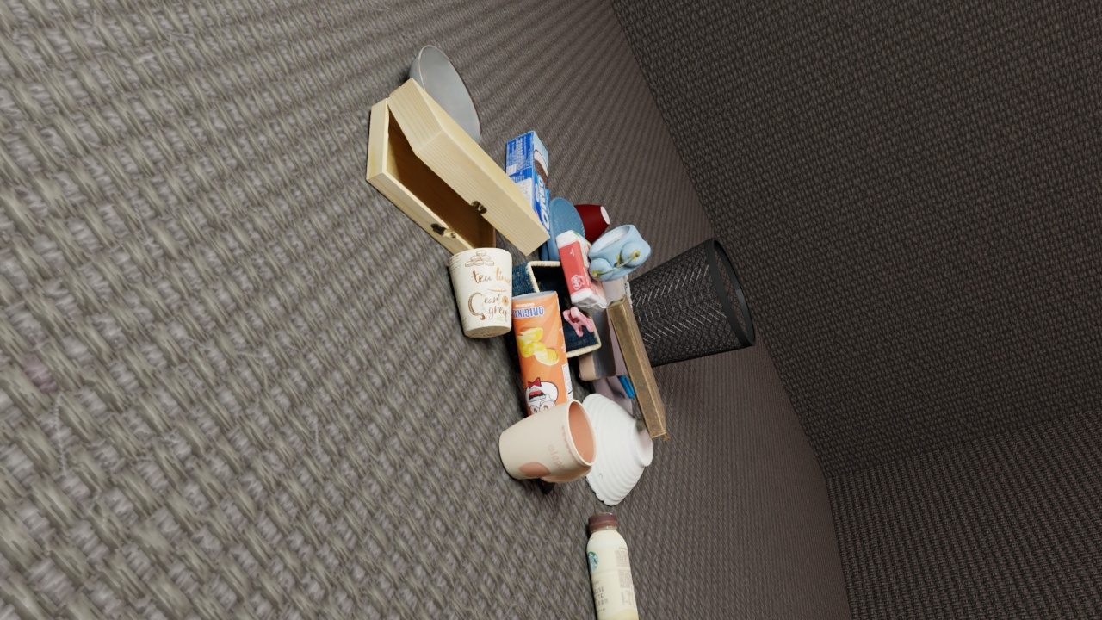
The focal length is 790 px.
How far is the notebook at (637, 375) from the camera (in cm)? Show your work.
Endpoints: (617, 300), (661, 437)
Physical size ≈ 22.0 cm
Size in the image = √((661 - 617)² + (437 - 300)²) = 144 px
Depth = focal length × physical size / size in the image = 790 × 22.0 / 144 = 120.7 cm
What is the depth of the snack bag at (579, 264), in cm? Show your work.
Endpoints: (567, 230), (592, 312)
Physical size ≈ 13.0 cm
Size in the image = √((592 - 567)² + (312 - 230)²) = 86 px
Depth = focal length × physical size / size in the image = 790 × 13.0 / 86 = 119.4 cm
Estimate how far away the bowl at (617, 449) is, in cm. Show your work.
Endpoints: (605, 396), (611, 505)
Physical size ≈ 17.1 cm
Size in the image = √((611 - 605)² + (505 - 396)²) = 109 px
Depth = focal length × physical size / size in the image = 790 × 17.1 / 109 = 123.9 cm
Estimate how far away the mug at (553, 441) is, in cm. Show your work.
Endpoints: (498, 443), (596, 443)
Physical size ≈ 12.1 cm
Size in the image = 596 - 498 = 98 px
Depth = focal length × physical size / size in the image = 790 × 12.1 / 98 = 97.5 cm
